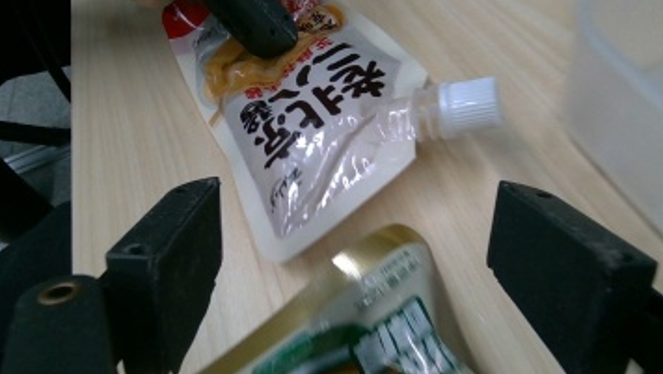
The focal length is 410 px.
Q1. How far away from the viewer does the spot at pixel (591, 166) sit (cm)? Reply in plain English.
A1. Seen from the camera, the spot at pixel (591, 166) lies at a depth of 14.5 centimetres.

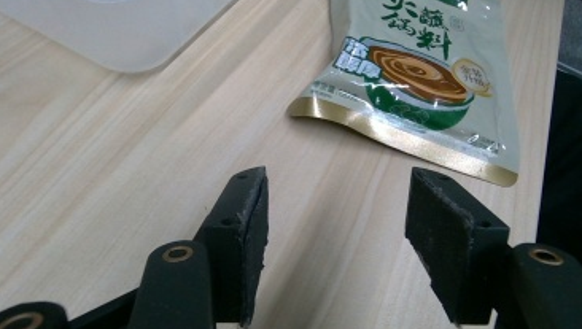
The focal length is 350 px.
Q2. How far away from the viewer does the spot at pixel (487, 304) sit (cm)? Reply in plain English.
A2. Seen from the camera, the spot at pixel (487, 304) lies at a depth of 6.9 centimetres.

